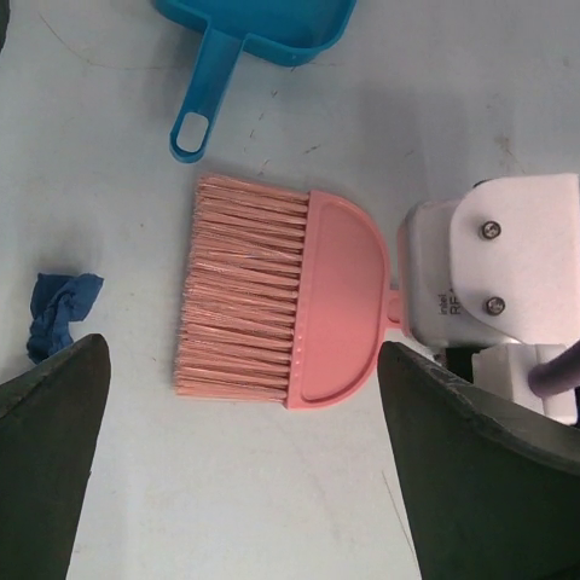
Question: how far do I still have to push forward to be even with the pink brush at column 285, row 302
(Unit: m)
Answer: Roughly 0.095 m

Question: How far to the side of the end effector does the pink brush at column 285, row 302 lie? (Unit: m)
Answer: 0.024 m to the right

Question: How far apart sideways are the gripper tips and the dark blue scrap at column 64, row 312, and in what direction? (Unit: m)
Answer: 0.087 m to the left

